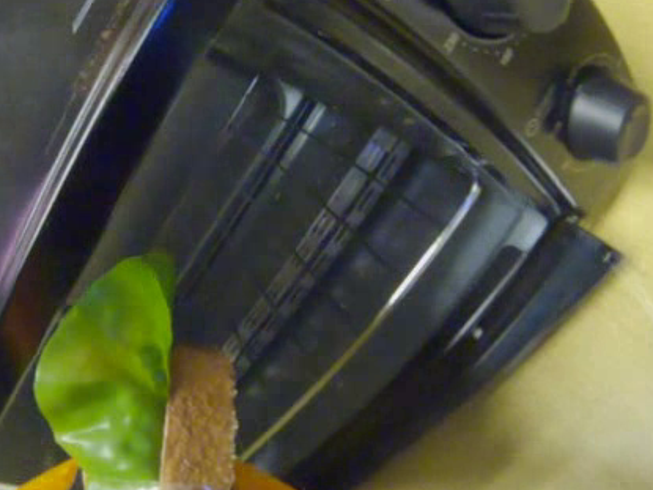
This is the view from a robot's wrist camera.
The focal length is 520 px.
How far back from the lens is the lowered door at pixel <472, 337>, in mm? around 210 millimetres
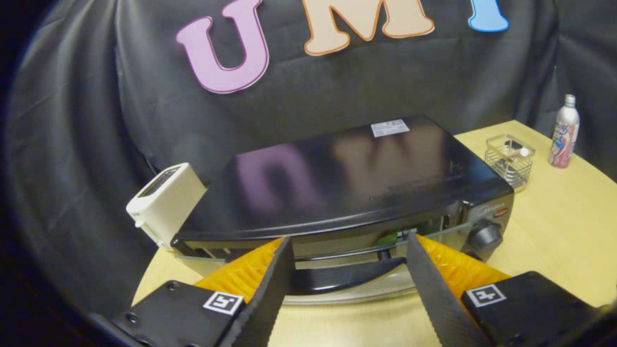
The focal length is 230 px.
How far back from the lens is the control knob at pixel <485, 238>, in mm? around 154 millimetres
